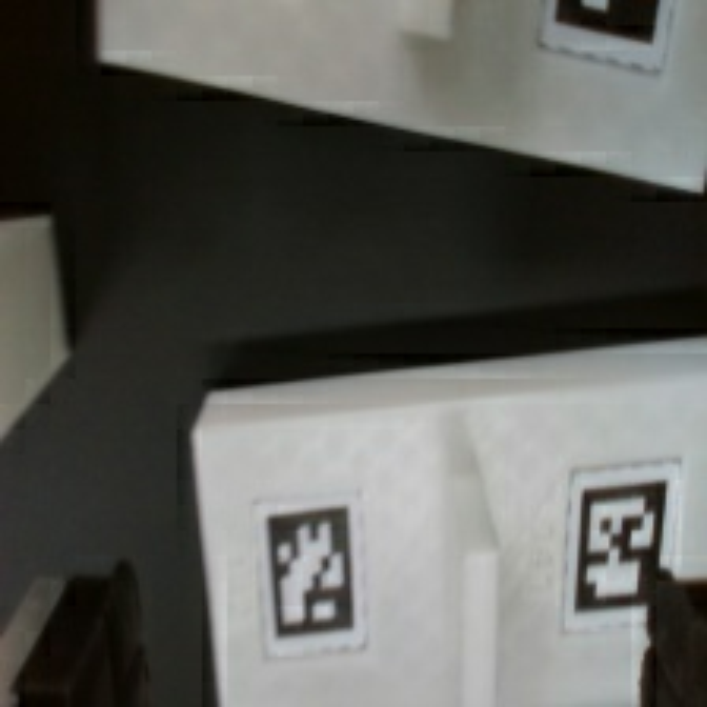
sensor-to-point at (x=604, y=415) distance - 11.3 cm.
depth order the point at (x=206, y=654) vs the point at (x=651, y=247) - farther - The point at (x=206, y=654).
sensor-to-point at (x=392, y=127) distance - 11.4 cm.
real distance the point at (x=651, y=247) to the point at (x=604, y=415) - 2.6 cm.
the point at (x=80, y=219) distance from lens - 11.8 cm.
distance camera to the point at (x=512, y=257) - 12.0 cm.
